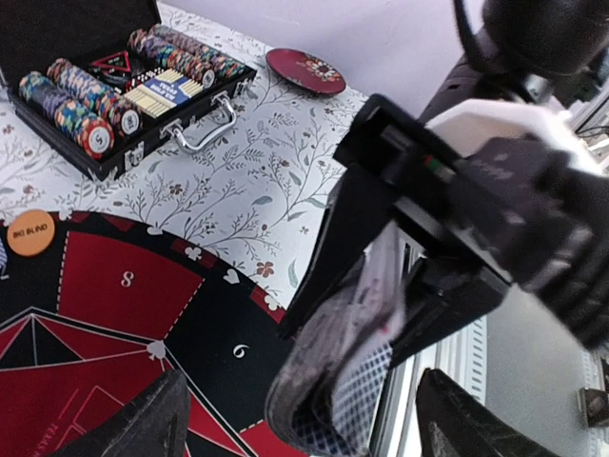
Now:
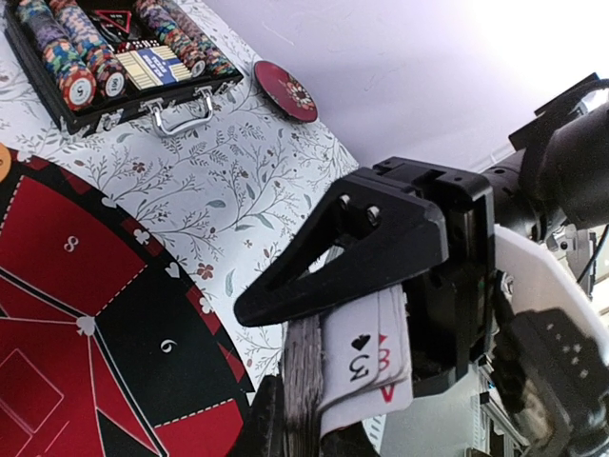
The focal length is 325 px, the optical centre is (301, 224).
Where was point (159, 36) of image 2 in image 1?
[161, 63]
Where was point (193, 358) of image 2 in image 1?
[268, 357]
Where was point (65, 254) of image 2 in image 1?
[123, 290]
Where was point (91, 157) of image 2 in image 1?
[128, 194]
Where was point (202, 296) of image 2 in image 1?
[266, 294]
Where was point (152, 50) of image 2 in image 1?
[158, 78]
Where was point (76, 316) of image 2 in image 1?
[146, 343]
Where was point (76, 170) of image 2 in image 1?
[117, 211]
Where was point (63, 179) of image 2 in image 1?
[106, 223]
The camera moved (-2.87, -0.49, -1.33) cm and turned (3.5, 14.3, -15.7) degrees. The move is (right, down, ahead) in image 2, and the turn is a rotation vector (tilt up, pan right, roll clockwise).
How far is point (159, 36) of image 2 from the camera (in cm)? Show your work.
Match in image 1: (161, 63)
Lens distortion: too large to triangulate
Depth by eye ≈ 36.9 cm
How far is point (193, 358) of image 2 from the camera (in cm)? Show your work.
Match in image 1: (268, 357)
Lens distortion: too large to triangulate
Depth by eye ≈ 24.0 cm
